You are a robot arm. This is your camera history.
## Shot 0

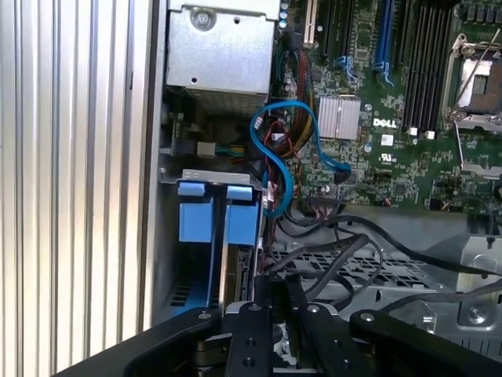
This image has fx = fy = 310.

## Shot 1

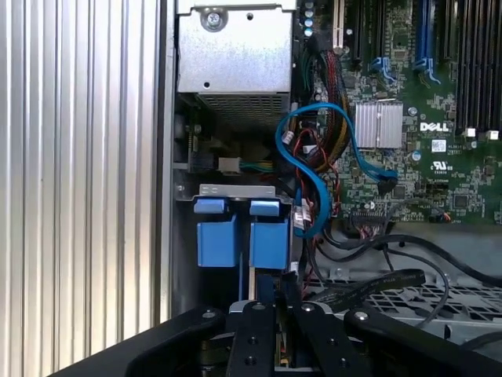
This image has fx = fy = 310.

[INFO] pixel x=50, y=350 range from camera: 35.2 cm.
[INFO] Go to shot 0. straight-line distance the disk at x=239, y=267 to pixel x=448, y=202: 27.4 cm.
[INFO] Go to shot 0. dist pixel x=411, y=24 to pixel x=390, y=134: 11.7 cm.
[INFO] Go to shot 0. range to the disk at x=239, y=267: 21.6 cm.
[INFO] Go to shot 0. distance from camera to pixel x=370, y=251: 36.9 cm.
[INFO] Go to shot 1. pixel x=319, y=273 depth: 31.2 cm.
